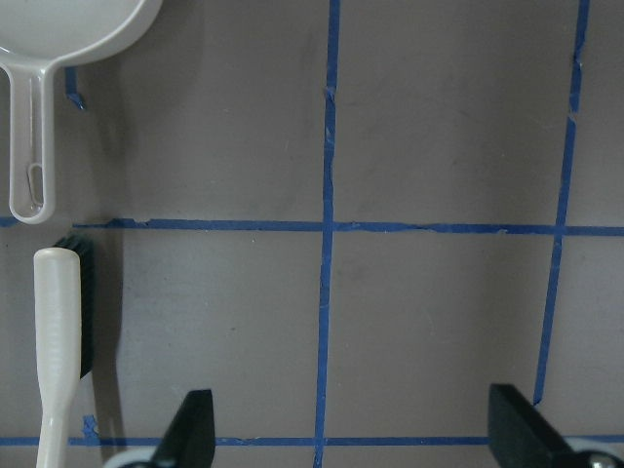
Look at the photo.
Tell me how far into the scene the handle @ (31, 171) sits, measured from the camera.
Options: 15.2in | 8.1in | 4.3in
15.2in
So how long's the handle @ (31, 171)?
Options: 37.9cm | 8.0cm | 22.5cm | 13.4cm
13.4cm
